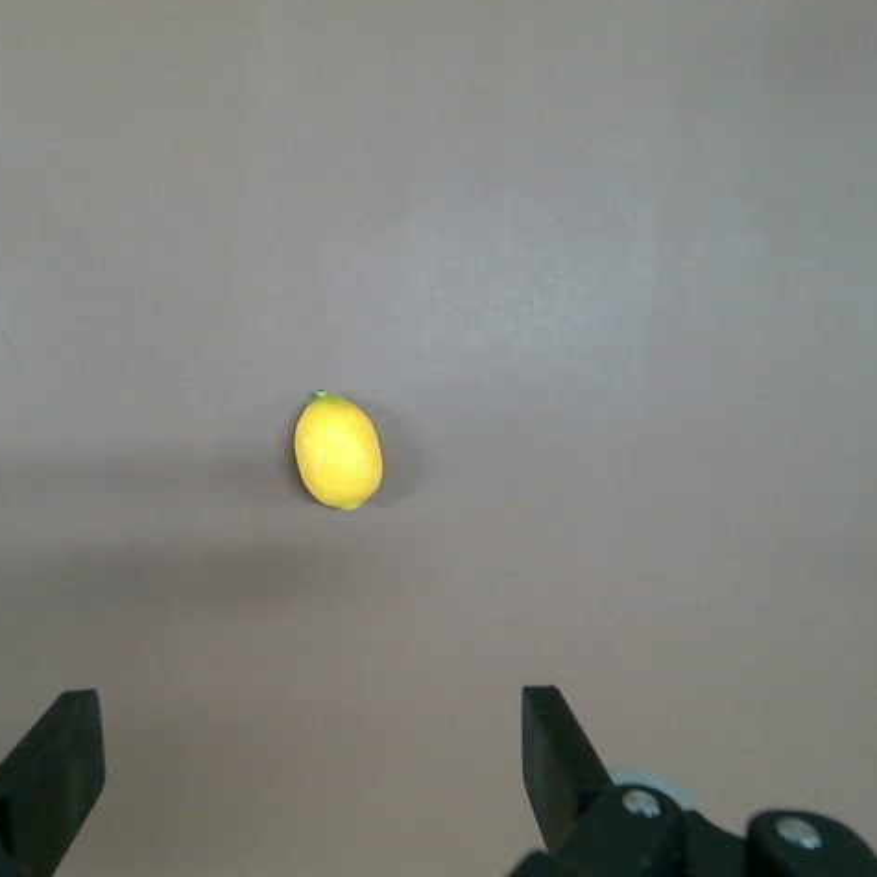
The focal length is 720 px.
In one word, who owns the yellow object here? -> Unknown
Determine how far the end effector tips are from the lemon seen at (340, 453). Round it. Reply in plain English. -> That's about 14 inches.
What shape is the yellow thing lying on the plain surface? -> It is a rounded oval that narrows slightly at its ends.
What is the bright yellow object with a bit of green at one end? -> A lemon, possibly artificial
